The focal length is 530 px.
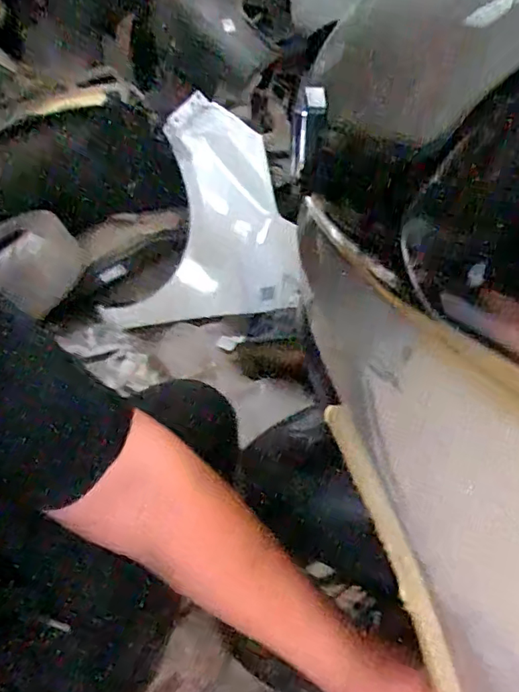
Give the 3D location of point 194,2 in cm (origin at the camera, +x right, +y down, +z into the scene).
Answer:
(-26.2, -137.5, 212.0)

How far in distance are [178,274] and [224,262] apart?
0.197 m

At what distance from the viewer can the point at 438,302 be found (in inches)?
9.82

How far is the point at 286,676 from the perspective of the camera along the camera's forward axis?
74.0 centimetres

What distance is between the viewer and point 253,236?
1.987m

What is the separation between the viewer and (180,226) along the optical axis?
6.716ft

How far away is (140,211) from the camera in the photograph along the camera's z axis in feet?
6.920

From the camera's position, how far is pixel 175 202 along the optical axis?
6.760 ft

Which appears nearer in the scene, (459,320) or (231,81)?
(459,320)

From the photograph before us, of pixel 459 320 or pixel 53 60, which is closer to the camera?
pixel 459 320

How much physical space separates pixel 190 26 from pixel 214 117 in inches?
25.36

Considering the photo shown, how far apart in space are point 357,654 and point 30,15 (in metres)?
2.790

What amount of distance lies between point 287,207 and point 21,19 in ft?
5.108

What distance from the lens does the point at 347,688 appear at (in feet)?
1.401

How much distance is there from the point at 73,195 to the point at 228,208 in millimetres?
667

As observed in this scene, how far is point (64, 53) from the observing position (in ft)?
7.783

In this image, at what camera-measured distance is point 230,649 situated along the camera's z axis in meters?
0.759

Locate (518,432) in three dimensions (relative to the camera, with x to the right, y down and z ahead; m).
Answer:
(0.109, 0.037, 0.223)

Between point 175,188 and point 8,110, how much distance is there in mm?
858

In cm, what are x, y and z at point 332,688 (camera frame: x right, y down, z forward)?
(5.9, 27.8, 43.1)

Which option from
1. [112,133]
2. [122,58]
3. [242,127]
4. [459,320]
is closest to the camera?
[459,320]

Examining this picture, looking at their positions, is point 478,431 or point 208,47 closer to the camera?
point 478,431

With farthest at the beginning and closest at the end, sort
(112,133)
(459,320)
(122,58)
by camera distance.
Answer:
1. (122,58)
2. (112,133)
3. (459,320)
